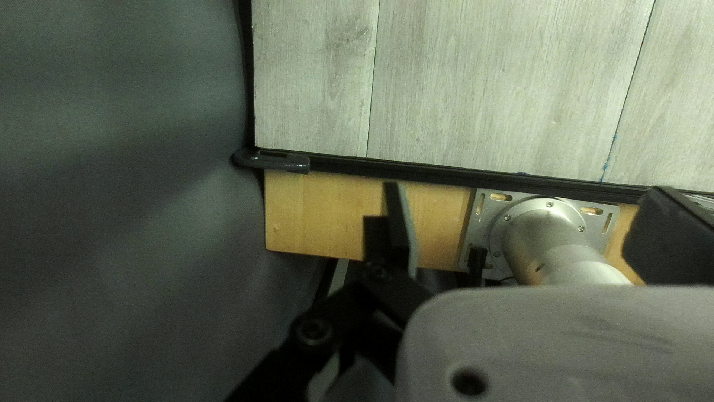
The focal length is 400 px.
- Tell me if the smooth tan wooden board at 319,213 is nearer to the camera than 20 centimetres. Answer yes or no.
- no
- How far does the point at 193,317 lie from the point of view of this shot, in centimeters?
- 42.3 centimetres
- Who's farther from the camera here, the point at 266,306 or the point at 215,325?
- the point at 266,306
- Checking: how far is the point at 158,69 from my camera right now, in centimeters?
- 36.6 centimetres
